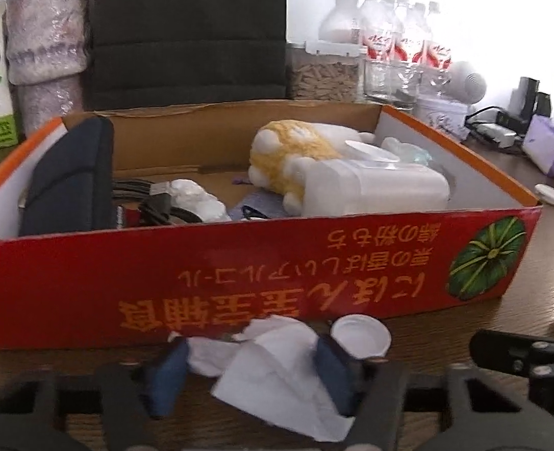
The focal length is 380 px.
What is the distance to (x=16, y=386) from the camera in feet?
0.240

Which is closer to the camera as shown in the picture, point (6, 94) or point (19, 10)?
point (19, 10)

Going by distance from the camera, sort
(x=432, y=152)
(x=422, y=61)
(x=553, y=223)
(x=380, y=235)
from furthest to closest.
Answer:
(x=422, y=61) → (x=553, y=223) → (x=432, y=152) → (x=380, y=235)

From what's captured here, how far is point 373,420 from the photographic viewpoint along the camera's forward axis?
69mm

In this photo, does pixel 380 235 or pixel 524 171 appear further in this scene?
pixel 524 171

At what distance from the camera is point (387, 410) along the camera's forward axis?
7.3 centimetres

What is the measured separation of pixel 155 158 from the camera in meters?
0.357

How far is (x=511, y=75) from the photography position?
658 mm

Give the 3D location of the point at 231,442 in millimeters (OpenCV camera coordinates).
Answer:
(-18, 88, 136)

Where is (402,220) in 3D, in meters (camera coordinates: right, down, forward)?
(0.057, -0.003, 0.166)

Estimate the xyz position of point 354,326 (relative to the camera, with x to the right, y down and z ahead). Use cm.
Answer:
(4.0, 5.1, 18.8)

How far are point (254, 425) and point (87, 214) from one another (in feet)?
0.412

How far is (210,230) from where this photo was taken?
147 millimetres

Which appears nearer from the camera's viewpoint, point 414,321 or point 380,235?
point 380,235

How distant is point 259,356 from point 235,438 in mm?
38

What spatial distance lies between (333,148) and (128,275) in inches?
8.22

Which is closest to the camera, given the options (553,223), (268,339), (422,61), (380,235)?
(268,339)

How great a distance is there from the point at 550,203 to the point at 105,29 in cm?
61.1

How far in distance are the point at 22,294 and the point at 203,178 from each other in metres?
0.231

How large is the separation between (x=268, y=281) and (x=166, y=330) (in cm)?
5.5

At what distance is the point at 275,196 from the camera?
0.317 meters

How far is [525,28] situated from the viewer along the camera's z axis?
0.603 metres

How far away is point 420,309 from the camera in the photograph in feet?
0.683
